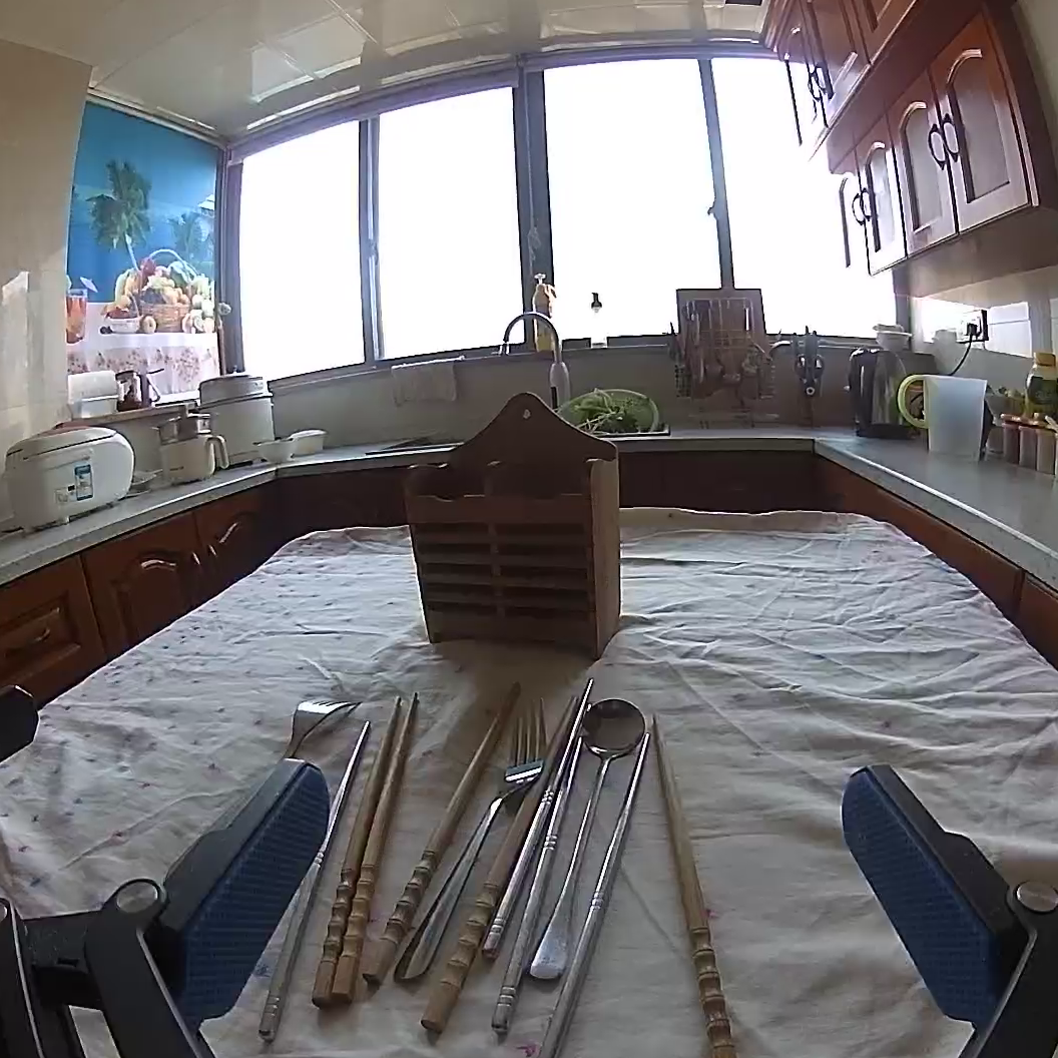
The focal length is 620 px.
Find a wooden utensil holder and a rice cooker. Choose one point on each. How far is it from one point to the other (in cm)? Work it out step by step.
Wooden utensil holder: pixel (516, 526), depth ≈ 42.6 cm
Rice cooker: pixel (59, 472), depth ≈ 99.9 cm
Offset across the image ≈ 115.1 cm
Depth offset = 99.9 - 42.6 = 57.3 cm
Straight-line distance = sqrt(offset across the image^2 + depth offset^2) = sqrt(115.1^2 + 57.3^2) = 128.6 cm
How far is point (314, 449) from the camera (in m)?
1.850
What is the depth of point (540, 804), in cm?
28.0
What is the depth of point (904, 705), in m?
0.329
